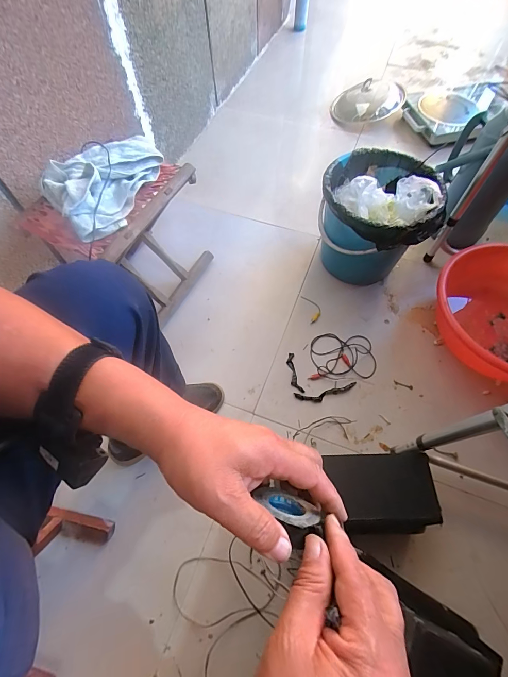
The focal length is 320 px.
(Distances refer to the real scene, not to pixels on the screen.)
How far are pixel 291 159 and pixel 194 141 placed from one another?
373mm

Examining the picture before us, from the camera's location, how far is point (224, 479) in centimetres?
21.3

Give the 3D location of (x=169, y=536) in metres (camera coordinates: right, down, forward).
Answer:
(-0.169, 0.398, 0.652)

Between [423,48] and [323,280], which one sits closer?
[323,280]

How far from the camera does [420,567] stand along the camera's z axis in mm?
621

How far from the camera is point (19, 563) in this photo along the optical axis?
28.4 centimetres

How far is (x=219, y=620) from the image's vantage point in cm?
57.5

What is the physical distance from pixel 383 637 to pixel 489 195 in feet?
3.521

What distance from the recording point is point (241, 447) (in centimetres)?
22.6

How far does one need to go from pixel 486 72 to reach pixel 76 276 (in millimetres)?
1799

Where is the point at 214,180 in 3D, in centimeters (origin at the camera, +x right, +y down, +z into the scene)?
(-15.1, -60.0, 122.9)

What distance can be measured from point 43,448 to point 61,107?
0.800m

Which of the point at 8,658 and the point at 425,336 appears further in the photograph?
the point at 425,336

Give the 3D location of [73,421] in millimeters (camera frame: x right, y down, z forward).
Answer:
(-134, 62, 242)

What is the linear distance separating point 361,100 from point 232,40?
0.504 meters

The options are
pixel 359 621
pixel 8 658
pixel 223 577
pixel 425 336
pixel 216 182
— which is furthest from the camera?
pixel 216 182

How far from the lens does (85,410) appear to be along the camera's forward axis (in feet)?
0.778

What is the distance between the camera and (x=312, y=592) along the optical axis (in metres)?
0.203

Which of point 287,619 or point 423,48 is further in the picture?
point 423,48

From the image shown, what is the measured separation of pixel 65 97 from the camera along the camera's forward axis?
0.722 metres

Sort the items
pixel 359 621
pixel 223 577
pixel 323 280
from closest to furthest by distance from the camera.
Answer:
1. pixel 359 621
2. pixel 223 577
3. pixel 323 280

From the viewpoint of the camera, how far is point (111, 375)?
24.2 cm

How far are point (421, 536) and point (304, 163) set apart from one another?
1251 mm
